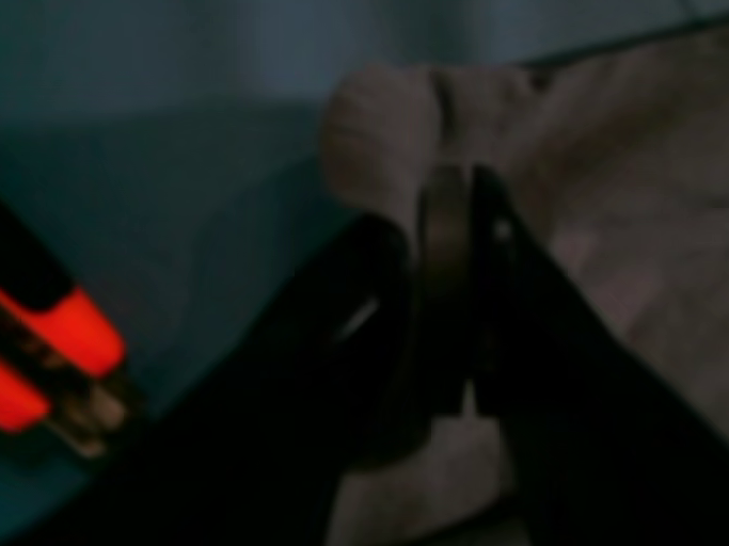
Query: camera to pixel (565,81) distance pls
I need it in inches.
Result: 5.4
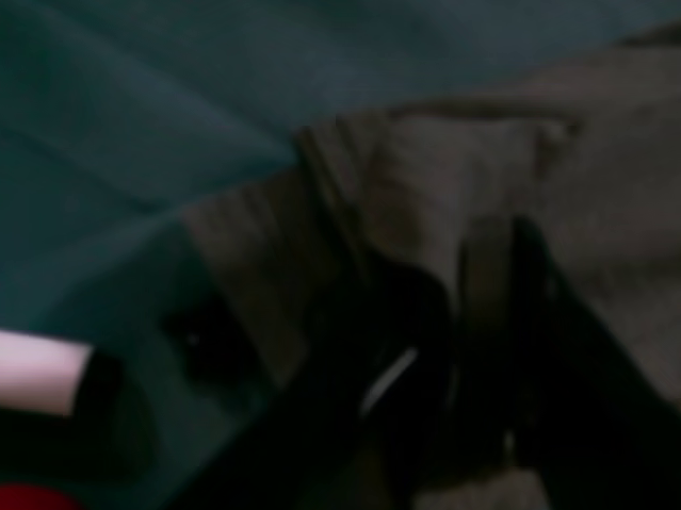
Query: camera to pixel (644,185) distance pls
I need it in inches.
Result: 6.2
